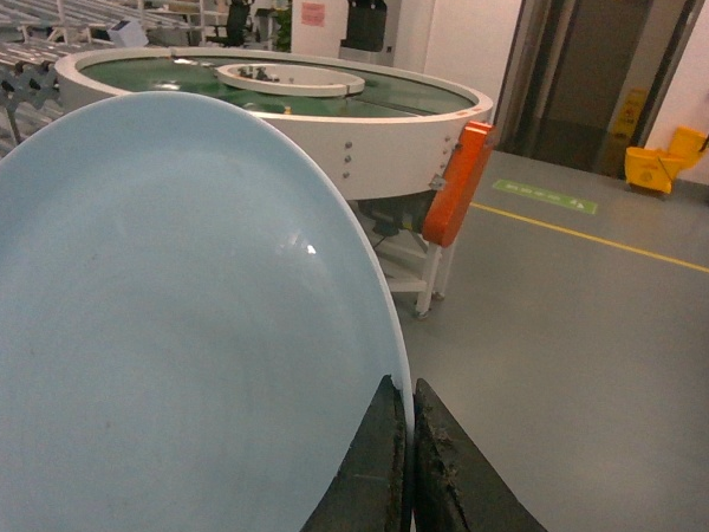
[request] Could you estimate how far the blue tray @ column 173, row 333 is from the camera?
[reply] Close to 13.9 centimeters.
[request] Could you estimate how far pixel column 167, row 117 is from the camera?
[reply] Close to 14.0 centimeters.
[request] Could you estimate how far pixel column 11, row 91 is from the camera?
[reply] Close to 191.4 centimeters.
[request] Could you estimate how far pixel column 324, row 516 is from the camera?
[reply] Close to 6.1 centimeters.
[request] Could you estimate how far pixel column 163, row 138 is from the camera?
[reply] Close to 14.6 centimeters.
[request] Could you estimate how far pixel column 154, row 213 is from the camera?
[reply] Close to 14.8 centimeters.
